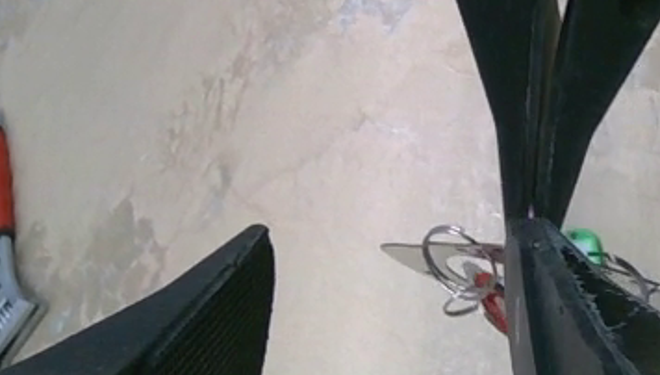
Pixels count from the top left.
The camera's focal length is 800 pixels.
The z-distance from the camera to the surface at column 240, row 327 is 0.117 metres.
The depth of the surface at column 249, row 77 is 0.560 metres.
From the lens, the surface at column 241, row 12 is about 0.588 metres away.
Of the surface at column 210, row 214 and the surface at column 58, row 51, the camera is closer to the surface at column 210, row 214.
